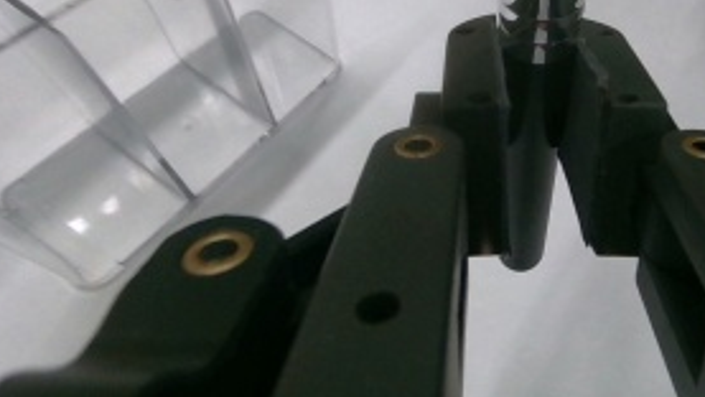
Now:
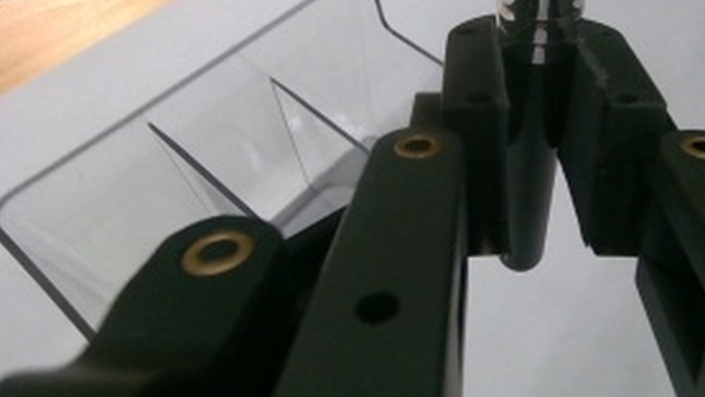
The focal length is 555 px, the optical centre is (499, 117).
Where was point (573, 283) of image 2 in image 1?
hidden
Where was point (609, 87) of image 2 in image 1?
on the gripper
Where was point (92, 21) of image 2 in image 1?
out of view
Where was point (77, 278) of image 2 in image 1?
out of view
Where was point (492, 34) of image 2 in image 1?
on the gripper
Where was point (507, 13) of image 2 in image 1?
on the gripper
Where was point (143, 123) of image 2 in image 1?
out of view
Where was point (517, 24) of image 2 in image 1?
on the gripper
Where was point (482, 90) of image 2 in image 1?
on the gripper
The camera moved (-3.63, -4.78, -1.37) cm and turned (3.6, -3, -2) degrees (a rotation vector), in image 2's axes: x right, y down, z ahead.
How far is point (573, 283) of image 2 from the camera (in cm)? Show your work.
Match in image 1: hidden, so can't triangulate
Depth ≈ 24.8 cm
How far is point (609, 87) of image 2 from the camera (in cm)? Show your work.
Match in image 1: it moves with the camera, so can't triangulate
Depth ≈ 9.0 cm
